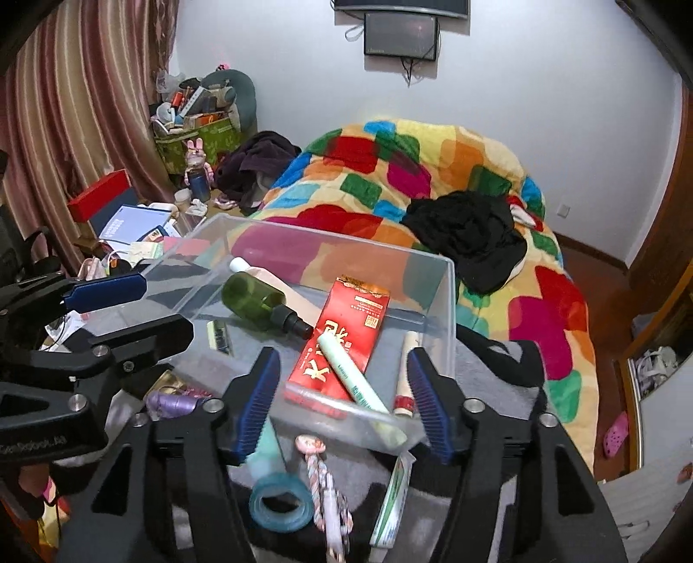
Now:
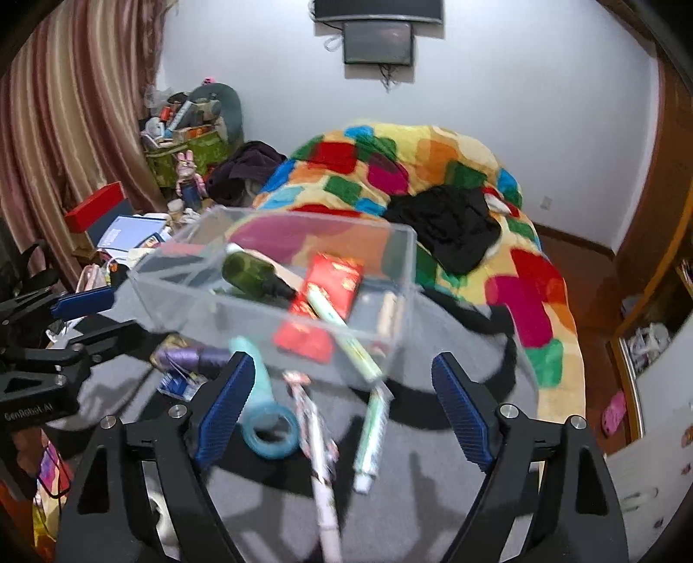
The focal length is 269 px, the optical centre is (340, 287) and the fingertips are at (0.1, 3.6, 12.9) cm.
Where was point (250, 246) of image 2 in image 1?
[257, 262]
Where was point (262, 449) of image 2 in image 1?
[268, 522]
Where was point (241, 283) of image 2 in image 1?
[243, 311]
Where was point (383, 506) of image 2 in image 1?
out of view
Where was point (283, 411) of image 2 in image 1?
[295, 485]
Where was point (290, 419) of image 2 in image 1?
[303, 496]
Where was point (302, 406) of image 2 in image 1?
[317, 478]
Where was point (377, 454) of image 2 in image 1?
[395, 529]
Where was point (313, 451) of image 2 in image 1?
[328, 526]
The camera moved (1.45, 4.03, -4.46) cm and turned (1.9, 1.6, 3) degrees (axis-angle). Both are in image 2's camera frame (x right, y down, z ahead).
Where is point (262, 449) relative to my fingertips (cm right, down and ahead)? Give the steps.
Match in image 1: (268, 522)
Lens distortion: too large to triangulate
Estimated depth ~ 14.7 cm
Right of the camera ~ -5.1 cm
Down from the camera ~ 10.6 cm
Offset = (right, down, depth) - fingertips = (-5.1, 10.6, 14.7) - (0.1, 3.6, 12.9) = (-5.2, 7.0, 1.8) cm
If I closed now, would that point be between the fingertips? no
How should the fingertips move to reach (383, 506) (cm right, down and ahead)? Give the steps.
Match in image 1: out of view, so can't triangulate
Estimated depth ~ 13.3 cm
Right of the camera ~ 2.9 cm
Down from the camera ~ 14.6 cm
Offset = (right, down, depth) - fingertips = (2.9, 14.6, 13.3) - (0.1, 3.6, 12.9) = (2.8, 11.0, 0.4) cm
If I closed now, would that point be between the fingertips? no
